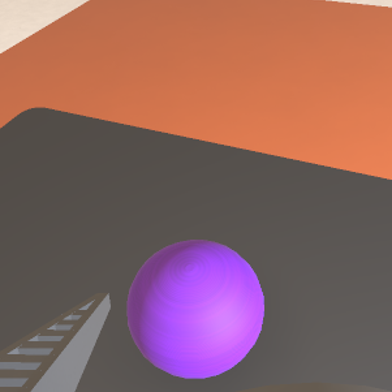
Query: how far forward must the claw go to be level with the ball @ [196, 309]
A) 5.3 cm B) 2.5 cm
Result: B) 2.5 cm
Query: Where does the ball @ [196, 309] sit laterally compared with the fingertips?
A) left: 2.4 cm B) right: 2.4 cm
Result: A) left: 2.4 cm
